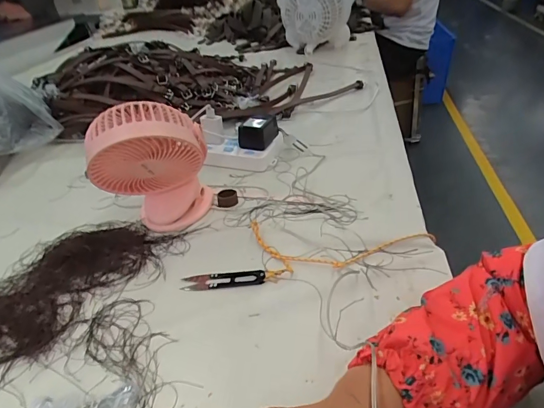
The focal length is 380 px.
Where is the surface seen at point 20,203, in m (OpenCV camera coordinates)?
(-0.395, -0.001, 0.595)

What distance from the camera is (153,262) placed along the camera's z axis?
1.602 feet

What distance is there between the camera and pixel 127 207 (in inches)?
22.89

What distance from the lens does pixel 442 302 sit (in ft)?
1.129

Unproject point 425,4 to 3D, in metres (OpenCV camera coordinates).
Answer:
(0.628, -0.816, 1.547)

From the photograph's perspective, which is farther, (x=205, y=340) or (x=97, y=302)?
(x=97, y=302)

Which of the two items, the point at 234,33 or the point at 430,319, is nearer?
the point at 430,319

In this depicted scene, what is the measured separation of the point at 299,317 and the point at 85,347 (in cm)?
22.8

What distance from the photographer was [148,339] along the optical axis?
15.79 inches

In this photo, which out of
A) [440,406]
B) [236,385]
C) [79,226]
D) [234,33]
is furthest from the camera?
[234,33]

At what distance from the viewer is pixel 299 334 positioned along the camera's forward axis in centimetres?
40.3

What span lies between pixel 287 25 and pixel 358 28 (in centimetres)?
32.1

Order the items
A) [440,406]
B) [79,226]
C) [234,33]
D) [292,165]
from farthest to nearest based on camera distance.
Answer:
1. [234,33]
2. [292,165]
3. [79,226]
4. [440,406]

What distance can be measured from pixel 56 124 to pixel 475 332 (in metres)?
0.778

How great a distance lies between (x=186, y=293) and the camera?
0.450 m

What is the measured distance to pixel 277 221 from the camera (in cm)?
52.8

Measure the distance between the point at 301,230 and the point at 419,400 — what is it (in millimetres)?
268

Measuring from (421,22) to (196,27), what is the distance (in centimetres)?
94.4

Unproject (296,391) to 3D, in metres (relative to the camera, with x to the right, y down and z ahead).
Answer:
(0.023, 0.178, 0.360)

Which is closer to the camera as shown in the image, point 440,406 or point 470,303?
point 440,406

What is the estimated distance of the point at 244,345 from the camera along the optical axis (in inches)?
15.58

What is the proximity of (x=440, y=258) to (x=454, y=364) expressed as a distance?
196 millimetres

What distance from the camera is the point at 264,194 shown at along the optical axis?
0.594m
